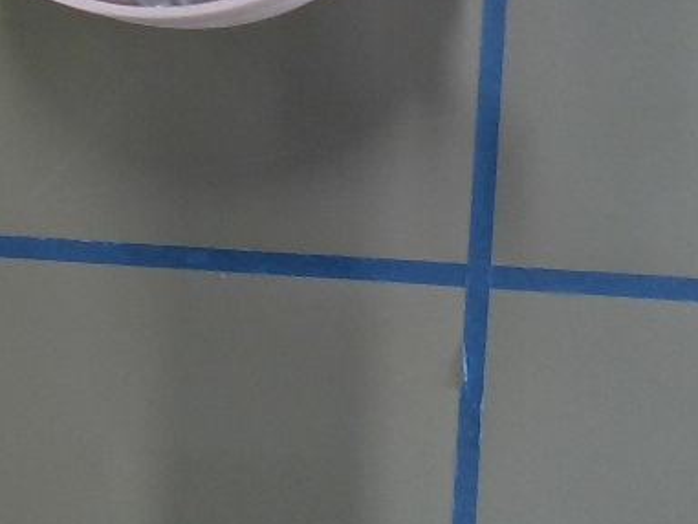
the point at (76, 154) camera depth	372 mm
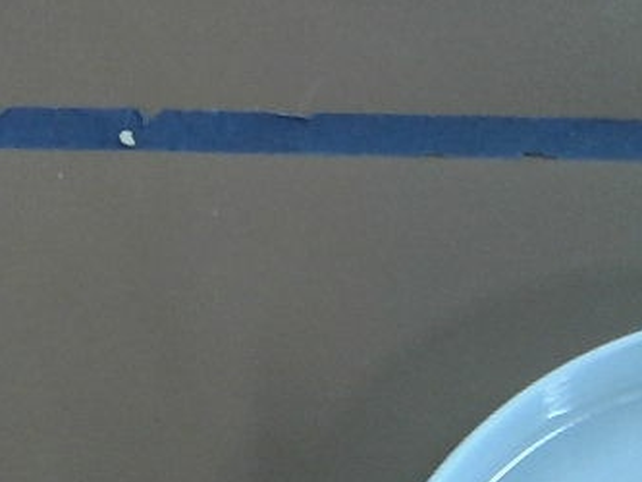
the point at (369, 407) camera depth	194 mm
